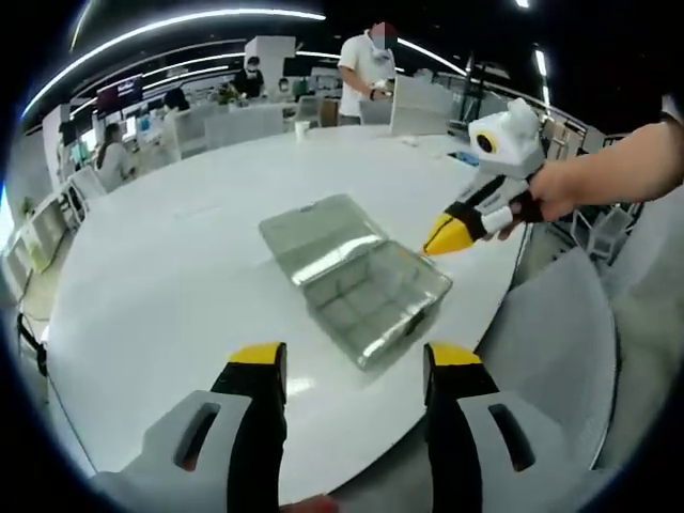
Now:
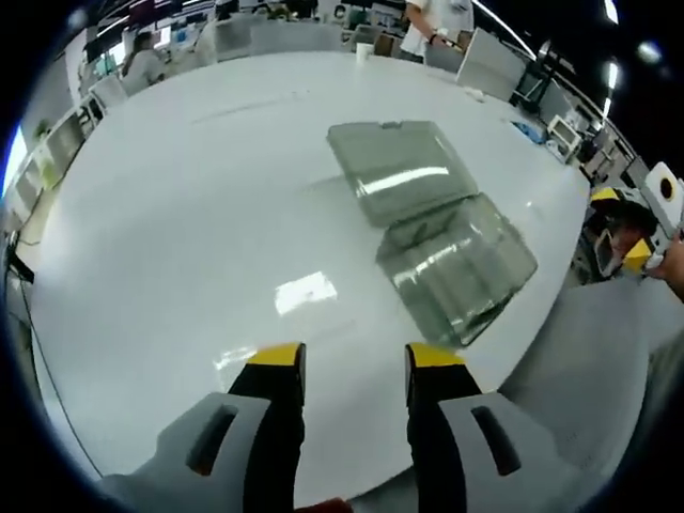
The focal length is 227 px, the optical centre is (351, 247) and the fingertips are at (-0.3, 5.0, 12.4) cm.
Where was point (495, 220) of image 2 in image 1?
[408, 259]
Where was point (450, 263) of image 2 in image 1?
[371, 304]
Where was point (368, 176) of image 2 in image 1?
[291, 255]
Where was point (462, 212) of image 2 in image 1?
[373, 261]
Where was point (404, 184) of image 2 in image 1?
[321, 253]
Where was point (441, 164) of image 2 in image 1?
[353, 227]
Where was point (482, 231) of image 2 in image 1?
[398, 270]
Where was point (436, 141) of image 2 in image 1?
[349, 209]
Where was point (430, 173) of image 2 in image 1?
[342, 238]
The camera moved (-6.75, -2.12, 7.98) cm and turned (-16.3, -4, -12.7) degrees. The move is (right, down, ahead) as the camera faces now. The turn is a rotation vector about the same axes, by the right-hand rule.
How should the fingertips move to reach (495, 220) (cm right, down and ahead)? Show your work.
In image 1: (408, 259)
Lens distortion: too large to triangulate
Estimated depth ≈ 23.9 cm
Right of the camera ≈ 17.8 cm
Down from the camera ≈ -3.3 cm
Offset = (right, down, depth) - fingertips = (17.8, -3.3, 23.9) - (-0.3, 5.0, 12.4) = (18.1, -8.3, 11.5) cm
If I closed now, would that point be between the fingertips? no
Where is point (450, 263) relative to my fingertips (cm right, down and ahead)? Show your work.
In image 1: (371, 304)
Lens distortion: too large to triangulate
Estimated depth ≈ 23.6 cm
Right of the camera ≈ 11.0 cm
Down from the camera ≈ 1.8 cm
Offset = (right, down, depth) - fingertips = (11.0, 1.8, 23.6) - (-0.3, 5.0, 12.4) = (11.3, -3.2, 11.2) cm
If I closed now, would that point be between the fingertips? no
